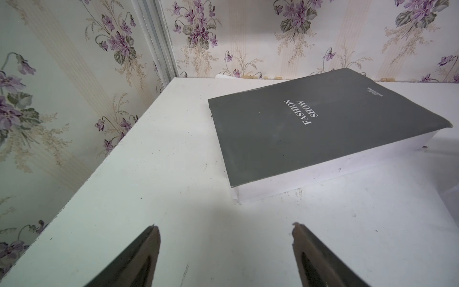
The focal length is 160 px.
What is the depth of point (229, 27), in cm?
37.9
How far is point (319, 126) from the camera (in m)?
0.207
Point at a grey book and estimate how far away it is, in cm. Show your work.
Pixel: (287, 127)
Opposite edges: (221, 152), (412, 101)
Span in the image = sqrt((412 - 221)**2 + (152 - 101)**2) = 198 px
Actual span ~ 26.8 cm
Depth = focal length * actual span / span in the image = 160 * 26.8 / 198 = 21.7 cm
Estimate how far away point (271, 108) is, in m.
0.244
